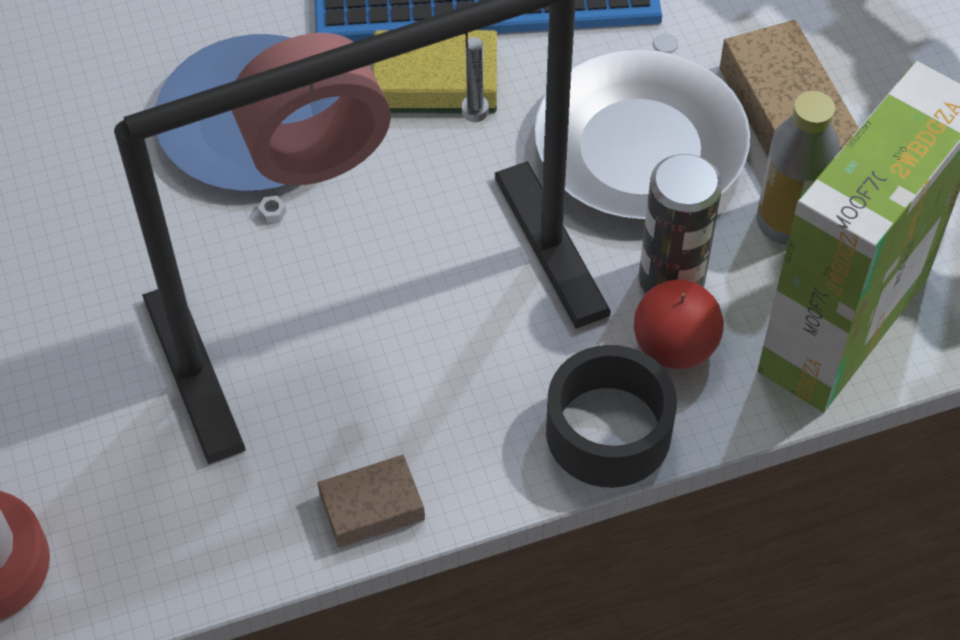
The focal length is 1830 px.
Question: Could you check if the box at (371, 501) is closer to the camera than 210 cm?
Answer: Yep.

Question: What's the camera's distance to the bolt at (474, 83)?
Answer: The depth is 125 cm.

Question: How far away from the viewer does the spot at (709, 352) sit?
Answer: Roughly 138 cm from the viewpoint.

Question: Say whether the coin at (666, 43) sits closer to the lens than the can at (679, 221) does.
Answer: Nope.

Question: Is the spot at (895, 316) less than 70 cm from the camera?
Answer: Nope.

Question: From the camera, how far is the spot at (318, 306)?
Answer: 144 cm, roughly.

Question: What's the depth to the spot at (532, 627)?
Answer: It's about 215 cm away.

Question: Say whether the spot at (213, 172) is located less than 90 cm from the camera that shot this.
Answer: Nope.

